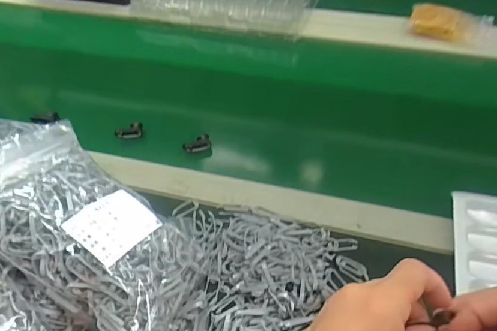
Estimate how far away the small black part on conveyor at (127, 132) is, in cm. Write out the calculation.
Endpoints: (114, 132), (143, 129)
Physical size ≈ 3.8 cm
Size in pixels = √((143 - 114)² + (132 - 129)²) = 29 px
Focal length ≈ 410 px
Depth = focal length · physical size / size in pixels = 410 · 3.8 / 29 = 53.7 cm
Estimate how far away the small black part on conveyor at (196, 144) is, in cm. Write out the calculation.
Endpoints: (183, 149), (210, 139)
Physical size ≈ 3.6 cm
Size in pixels = √((210 - 183)² + (149 - 139)²) = 29 px
Depth = focal length · physical size / size in pixels = 410 · 3.6 / 29 = 50.9 cm
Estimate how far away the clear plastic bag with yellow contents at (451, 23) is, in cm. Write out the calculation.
Endpoints: (412, 8), (491, 25)
Physical size ≈ 12.3 cm
Size in pixels = √((491 - 412)² + (25 - 8)²) = 81 px
Depth = focal length · physical size / size in pixels = 410 · 12.3 / 81 = 62.3 cm
